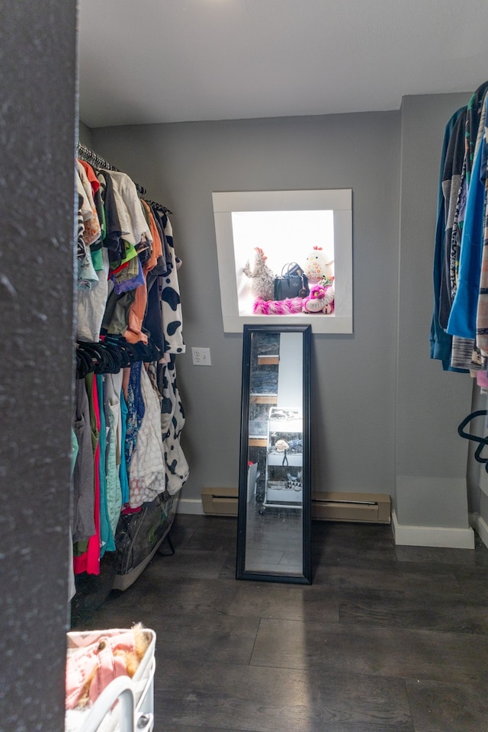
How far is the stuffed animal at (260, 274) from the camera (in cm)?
297.7
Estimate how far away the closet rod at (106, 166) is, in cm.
206.8
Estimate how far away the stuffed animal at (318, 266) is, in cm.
293.6
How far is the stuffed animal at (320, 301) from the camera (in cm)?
292.6
